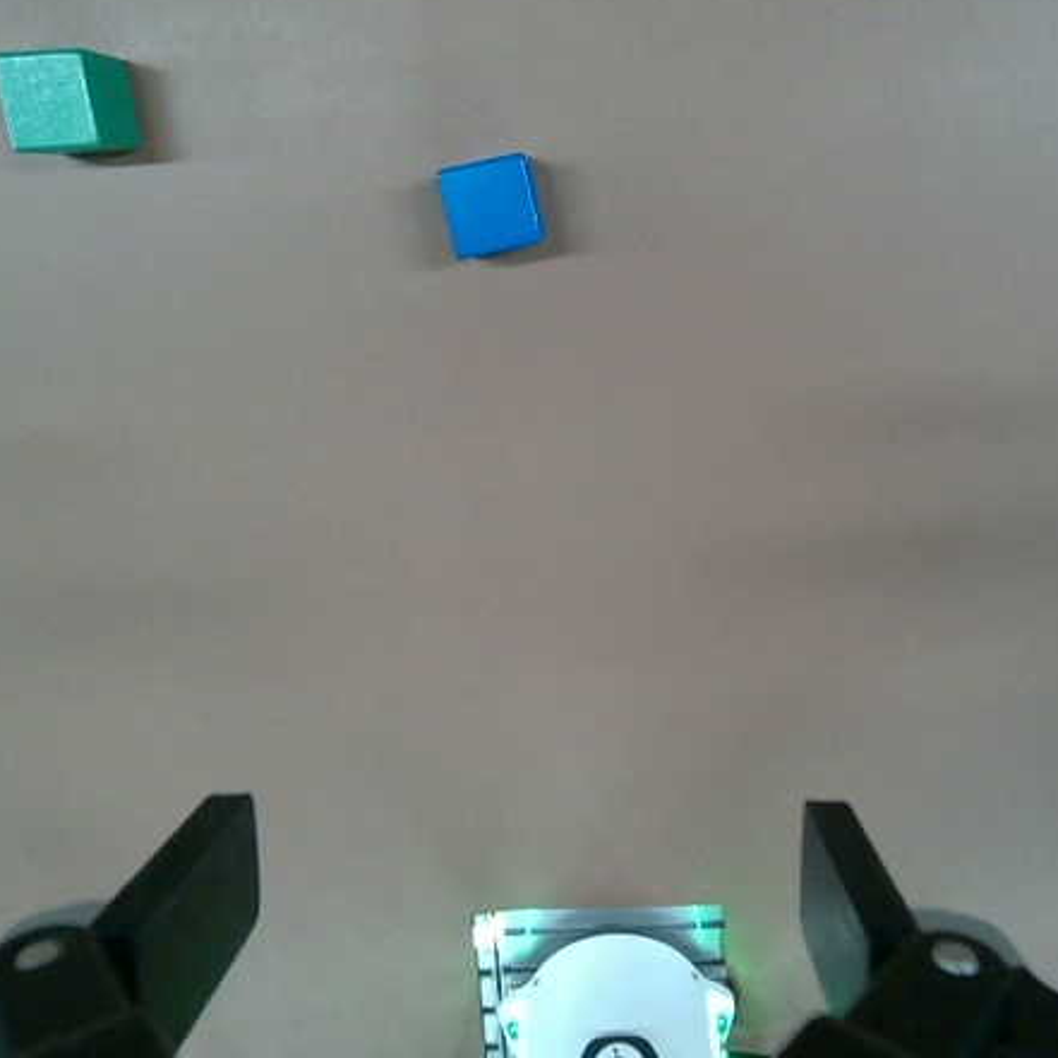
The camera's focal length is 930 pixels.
### Trimming the picture from its left side, which would disappear sooner: the blue block at x=490, y=193 or the green block at x=63, y=97? Return JSON.
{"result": "the green block"}

### From the camera's view, would pushing the green block at x=63, y=97 on its right side make it slide toward the blue block at x=490, y=193? Return JSON.
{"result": "no"}

